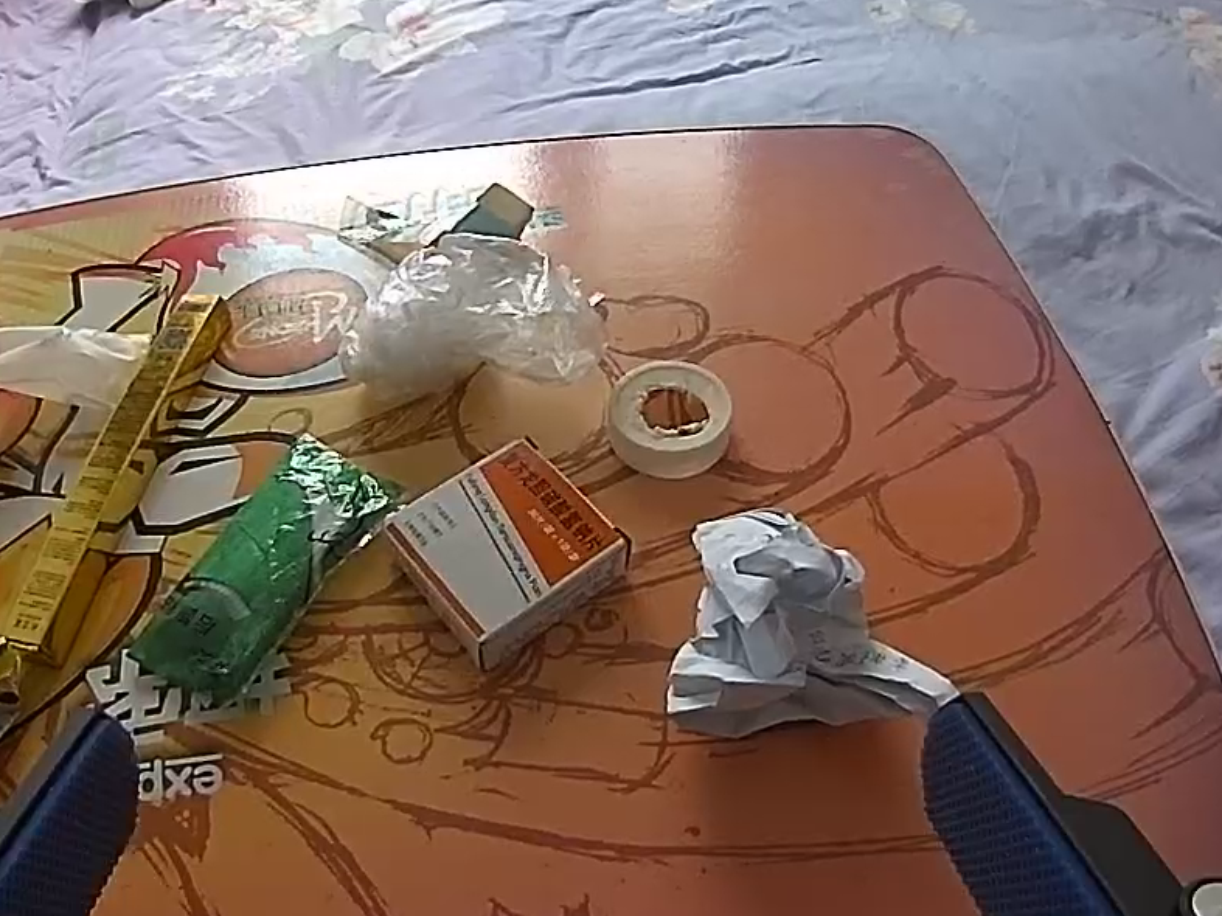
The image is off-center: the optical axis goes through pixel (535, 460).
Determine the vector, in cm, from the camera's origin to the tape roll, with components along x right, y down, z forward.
(4.4, -0.8, 30.4)

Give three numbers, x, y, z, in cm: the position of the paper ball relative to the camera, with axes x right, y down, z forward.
(5.4, 4.1, 20.5)

